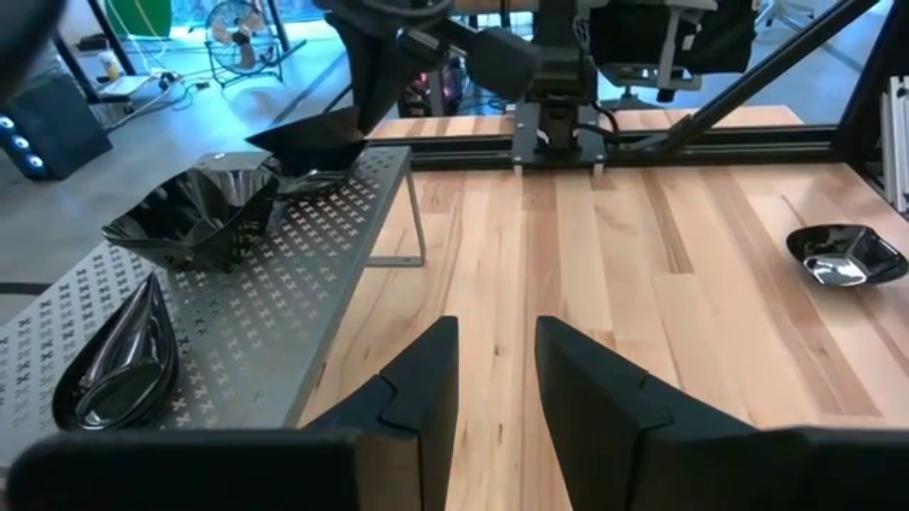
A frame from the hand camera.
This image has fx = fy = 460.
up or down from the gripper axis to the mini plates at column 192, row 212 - down
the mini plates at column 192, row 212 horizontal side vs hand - left
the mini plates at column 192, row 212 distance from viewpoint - 34.2 centimeters
